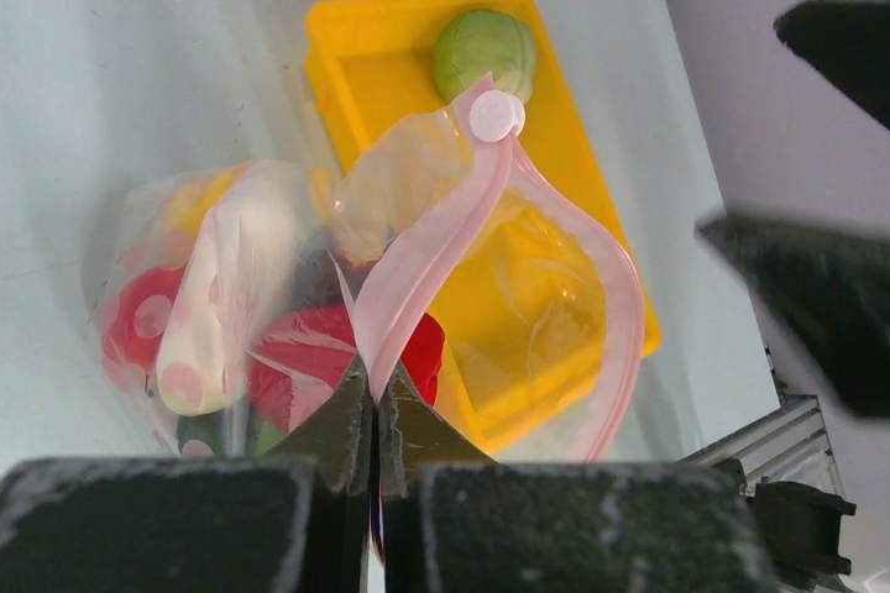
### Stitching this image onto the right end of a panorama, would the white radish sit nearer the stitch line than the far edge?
yes

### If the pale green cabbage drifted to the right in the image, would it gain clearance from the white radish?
yes

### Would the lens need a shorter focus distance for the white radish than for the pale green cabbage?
yes

